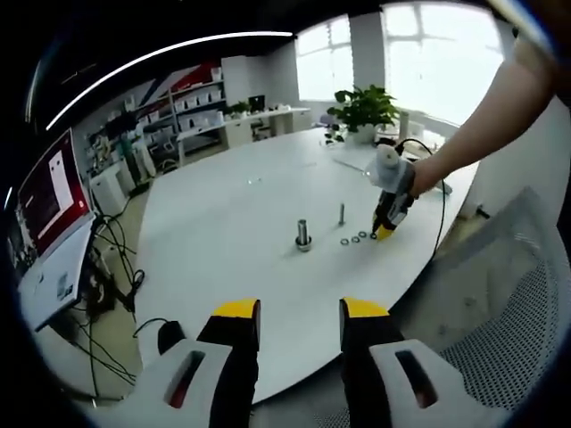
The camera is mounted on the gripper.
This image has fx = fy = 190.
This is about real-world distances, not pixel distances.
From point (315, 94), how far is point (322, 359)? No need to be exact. 4.30 m
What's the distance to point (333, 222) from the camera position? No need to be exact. 0.46 m
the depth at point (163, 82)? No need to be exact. 3.15 m
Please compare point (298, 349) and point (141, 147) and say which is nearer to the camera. point (298, 349)
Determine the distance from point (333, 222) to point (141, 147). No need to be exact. 4.52 m
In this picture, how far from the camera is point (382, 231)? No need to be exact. 0.37 m
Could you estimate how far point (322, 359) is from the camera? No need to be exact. 0.22 m
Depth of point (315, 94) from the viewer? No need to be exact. 3.43 m
